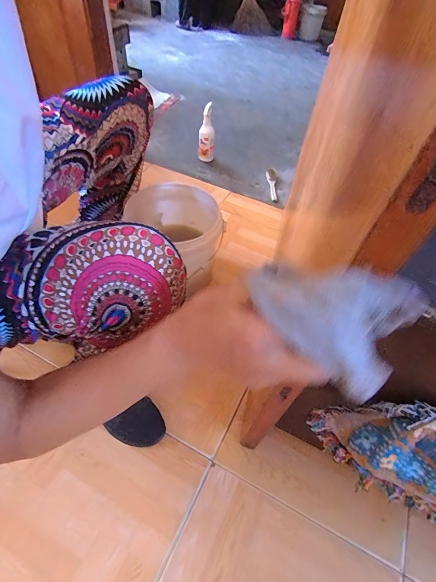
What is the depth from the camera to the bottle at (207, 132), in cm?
135.2
